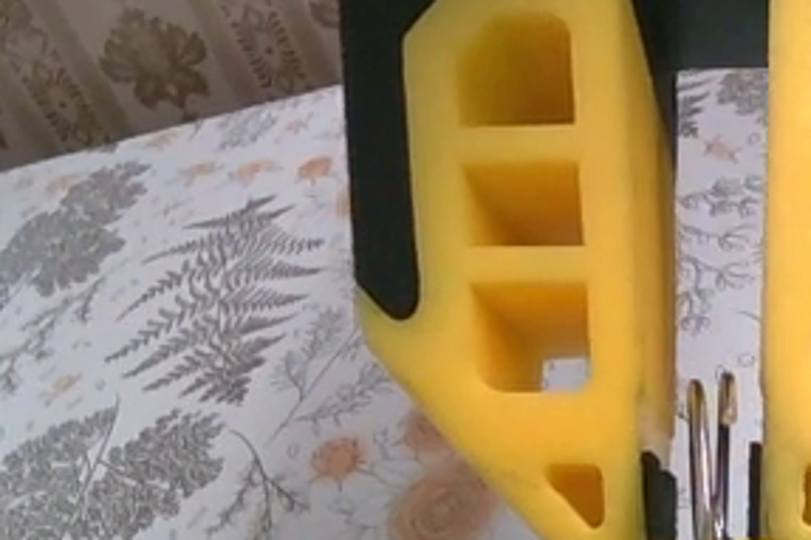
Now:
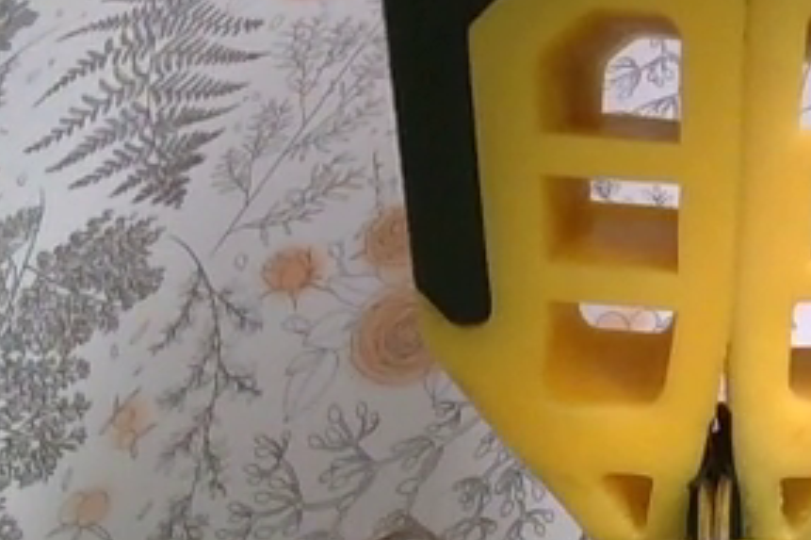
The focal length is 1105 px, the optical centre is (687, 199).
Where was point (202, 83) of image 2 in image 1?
[266, 296]
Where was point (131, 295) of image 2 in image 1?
[192, 483]
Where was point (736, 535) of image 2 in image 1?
moved
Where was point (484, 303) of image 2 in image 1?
moved
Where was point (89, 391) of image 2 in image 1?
out of view
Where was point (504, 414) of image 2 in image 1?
moved
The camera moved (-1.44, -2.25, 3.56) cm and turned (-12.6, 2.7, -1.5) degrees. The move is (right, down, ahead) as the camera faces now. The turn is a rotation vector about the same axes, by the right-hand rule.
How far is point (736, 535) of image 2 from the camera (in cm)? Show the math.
In image 1: it moved, so can't triangulate
Depth by eye ≈ 9.4 cm
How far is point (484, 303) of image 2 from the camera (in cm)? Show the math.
In image 1: it moved, so can't triangulate
Depth by eye ≈ 8.8 cm
